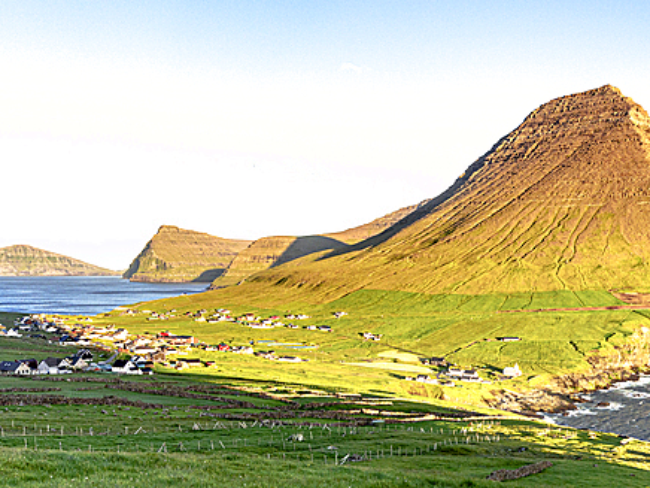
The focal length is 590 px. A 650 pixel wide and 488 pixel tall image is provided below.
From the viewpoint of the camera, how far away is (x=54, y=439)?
5594 cm

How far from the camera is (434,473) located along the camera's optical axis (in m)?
42.3

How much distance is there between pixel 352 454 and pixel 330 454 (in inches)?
82.5

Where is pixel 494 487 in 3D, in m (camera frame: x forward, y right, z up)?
(36.42, 11.43, -16.56)

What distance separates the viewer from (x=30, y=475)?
32001mm

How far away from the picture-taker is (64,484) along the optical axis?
26.9 meters

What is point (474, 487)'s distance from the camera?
3664 cm

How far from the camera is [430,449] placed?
190 ft

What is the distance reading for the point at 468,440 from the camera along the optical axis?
63697mm

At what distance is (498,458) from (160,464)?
31.6m

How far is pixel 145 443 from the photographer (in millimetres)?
55943

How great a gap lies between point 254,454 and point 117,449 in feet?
36.9

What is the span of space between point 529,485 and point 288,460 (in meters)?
19.8

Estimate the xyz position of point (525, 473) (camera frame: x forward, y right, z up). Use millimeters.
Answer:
(45111, 16845, -19462)

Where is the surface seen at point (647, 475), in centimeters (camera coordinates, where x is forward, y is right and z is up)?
(4745, 2951, -2125)

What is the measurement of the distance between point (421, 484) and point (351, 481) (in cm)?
466

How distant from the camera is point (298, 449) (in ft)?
179

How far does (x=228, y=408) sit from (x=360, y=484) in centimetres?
4836
